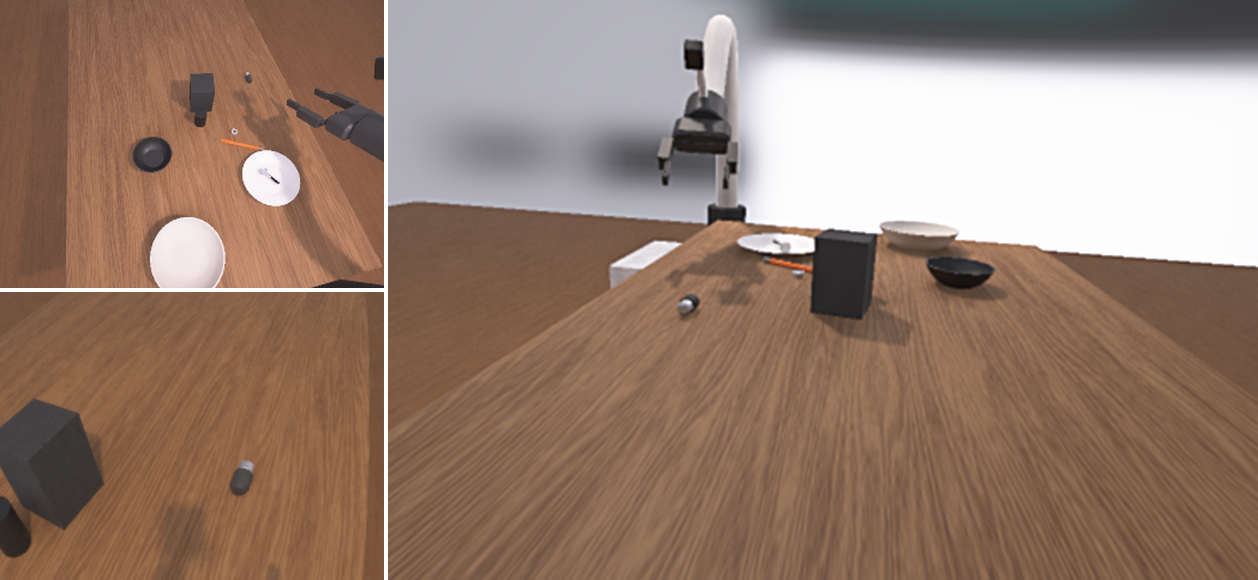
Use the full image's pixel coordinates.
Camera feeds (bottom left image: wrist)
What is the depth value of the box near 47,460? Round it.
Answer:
Its depth is about 13 in.
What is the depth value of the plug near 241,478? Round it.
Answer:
Its depth is about 15 in.
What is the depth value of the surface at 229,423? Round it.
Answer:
Its depth is about 18 in.
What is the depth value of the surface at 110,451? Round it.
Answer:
Its depth is about 18 in.
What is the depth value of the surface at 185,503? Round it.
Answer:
Its depth is about 15 in.
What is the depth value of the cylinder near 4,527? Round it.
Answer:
Its depth is about 13 in.
